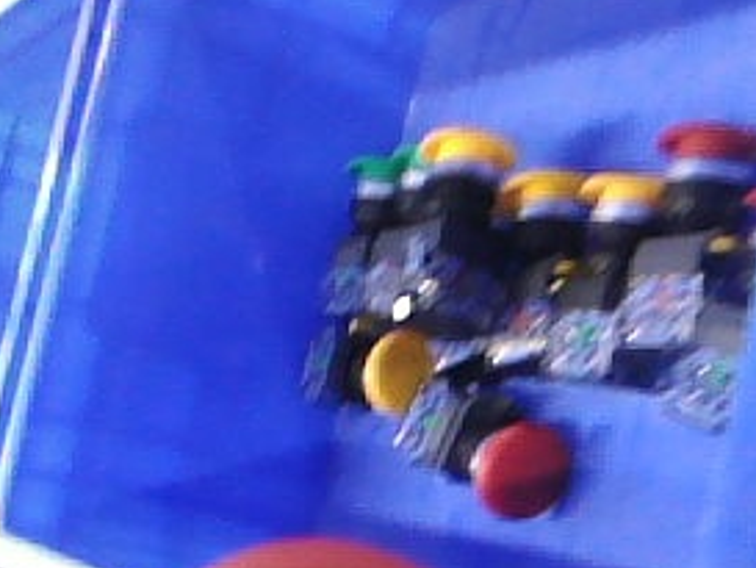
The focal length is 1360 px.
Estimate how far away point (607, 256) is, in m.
0.495
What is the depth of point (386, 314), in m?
0.609
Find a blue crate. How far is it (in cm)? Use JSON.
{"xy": [181, 225], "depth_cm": 63.3}
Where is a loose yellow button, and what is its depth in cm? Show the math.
Pixel: (402, 375)
Endpoints: (371, 405), (422, 332)
Span in pixels = sqrt((422 - 371)**2 + (405 - 332)**2) = 89 px
True span ~ 3.8 cm
Depth = focal length * true span / span in pixels = 1360 * 3.8 / 89 = 58.1 cm
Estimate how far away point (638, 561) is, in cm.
48.0
